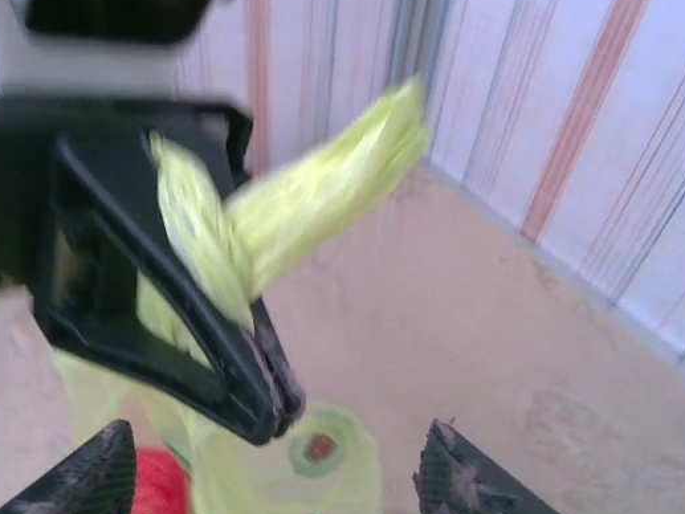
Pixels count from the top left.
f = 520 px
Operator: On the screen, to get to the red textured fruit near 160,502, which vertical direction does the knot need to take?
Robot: Down.
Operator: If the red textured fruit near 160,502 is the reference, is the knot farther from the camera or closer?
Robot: Closer.
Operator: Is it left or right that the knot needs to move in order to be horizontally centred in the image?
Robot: Right.
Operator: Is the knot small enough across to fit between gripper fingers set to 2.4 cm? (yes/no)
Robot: Yes.
